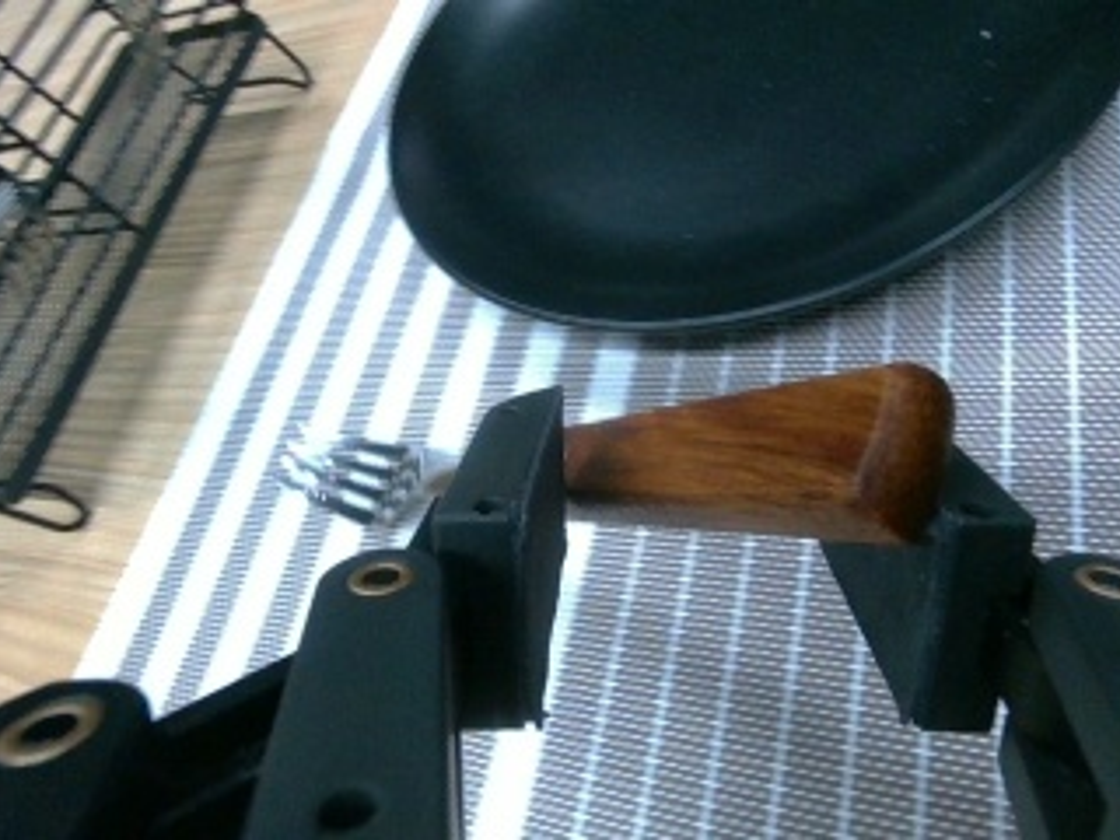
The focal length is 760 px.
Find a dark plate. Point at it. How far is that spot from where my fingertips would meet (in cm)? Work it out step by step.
Where the fingertips would meet: at (682, 463), depth ≈ 11.2 cm
Dark plate: at (680, 166), depth ≈ 21.5 cm
Forward = object depth - fingertip depth = 21.5 - 11.2 = 10.3 cm
Right of the fingertips ≈ 0.8 cm
Down from the fingertips ≈ -7.8 cm
Distance = √(forward² + right² + down²) = √(10.3² + 0.8² + (-7.8)²) = 12.9 cm
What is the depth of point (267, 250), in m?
0.282
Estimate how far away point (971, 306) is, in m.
0.175
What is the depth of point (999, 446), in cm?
15.9
